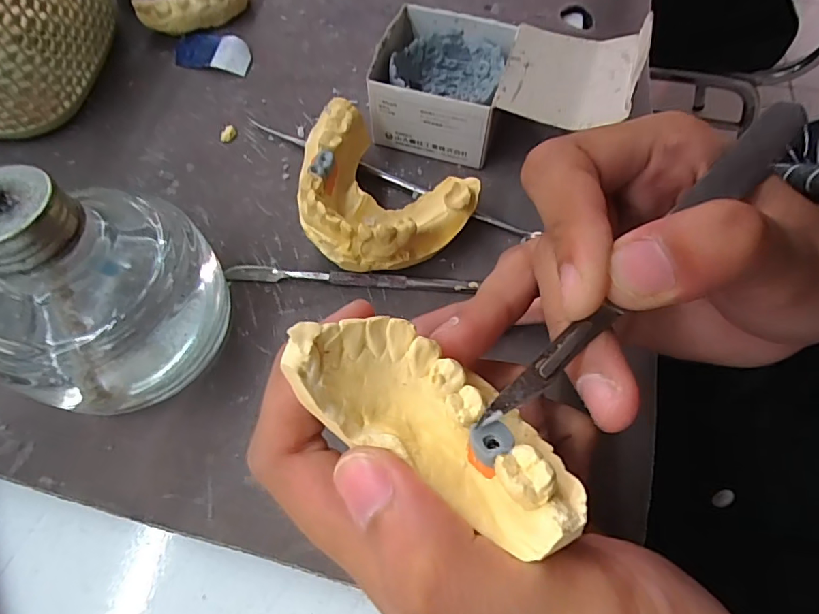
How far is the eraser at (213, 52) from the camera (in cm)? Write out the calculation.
Edges: (176, 46), (252, 58)
Real size ≈ 4.0 cm
Apparent size = √((252 - 176)² + (58 - 46)²) = 77 px
Focal length ≈ 490 px
Depth = focal length · real size / apparent size = 490 · 4.0 / 77 = 25.5 cm
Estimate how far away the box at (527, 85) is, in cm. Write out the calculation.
Edges: (366, 81), (643, 78)
Real size ≈ 12.4 cm
Apparent size = √((643 - 366)² + (81 - 78)²) = 277 px
Depth = focal length · real size / apparent size = 490 · 12.4 / 277 = 21.9 cm
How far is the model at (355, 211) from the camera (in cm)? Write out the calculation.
Edges: (306, 140), (458, 233)
Real size ≈ 7.1 cm
Apparent size = √((458 - 306)² + (233 - 140)²) = 178 px
Depth = focal length · real size / apparent size = 490 · 7.1 / 178 = 19.5 cm
